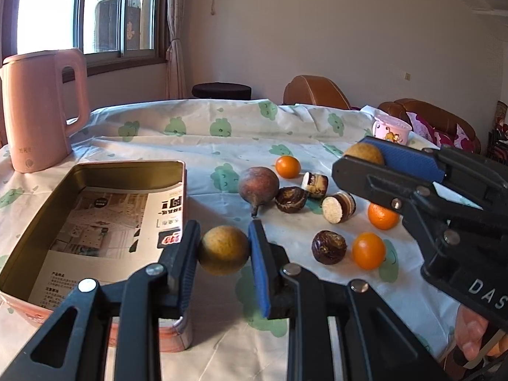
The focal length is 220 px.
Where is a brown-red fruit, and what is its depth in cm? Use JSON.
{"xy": [258, 184], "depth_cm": 24.4}
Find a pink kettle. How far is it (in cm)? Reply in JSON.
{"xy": [41, 110], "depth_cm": 28.4}
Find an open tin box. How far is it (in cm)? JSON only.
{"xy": [46, 216], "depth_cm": 17.3}
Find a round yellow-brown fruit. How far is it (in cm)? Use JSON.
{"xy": [223, 250], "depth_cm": 9.8}
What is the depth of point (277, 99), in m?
2.469
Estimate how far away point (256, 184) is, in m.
0.244
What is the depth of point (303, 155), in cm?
39.7
